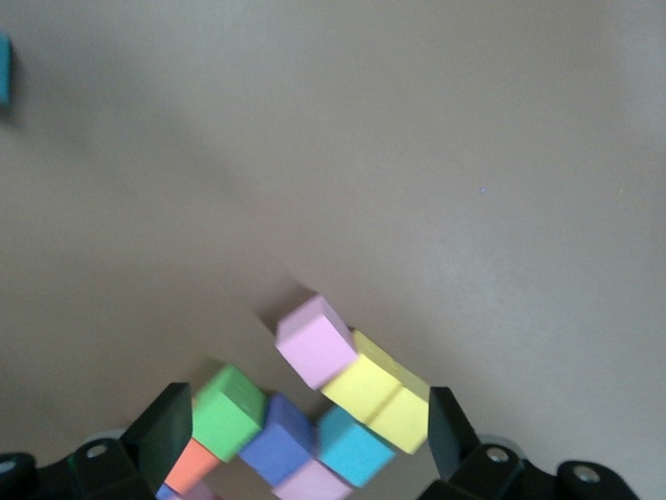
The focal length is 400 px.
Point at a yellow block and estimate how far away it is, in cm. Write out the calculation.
Location: (368, 380)
Opposite edges: (340, 405), (382, 350)
Size in pixels = √((382 − 340)² + (405 − 350)²) = 69 px
Real size ≈ 7.8 cm
Distance = focal length × real size ÷ size in pixels = 400 × 7.8 ÷ 69 = 45.2 cm
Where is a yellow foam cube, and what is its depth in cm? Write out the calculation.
Location: (401, 421)
Opposite edges: (391, 442), (423, 381)
Size in pixels = √((423 − 391)² + (442 − 381)²) = 69 px
Real size ≈ 7.8 cm
Distance = focal length × real size ÷ size in pixels = 400 × 7.8 ÷ 69 = 45.2 cm
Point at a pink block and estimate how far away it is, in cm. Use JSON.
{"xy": [315, 341], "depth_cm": 40.2}
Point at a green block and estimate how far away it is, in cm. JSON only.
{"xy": [230, 408], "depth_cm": 41.8}
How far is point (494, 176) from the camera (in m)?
0.443
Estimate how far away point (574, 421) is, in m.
0.516
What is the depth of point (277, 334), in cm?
46.8
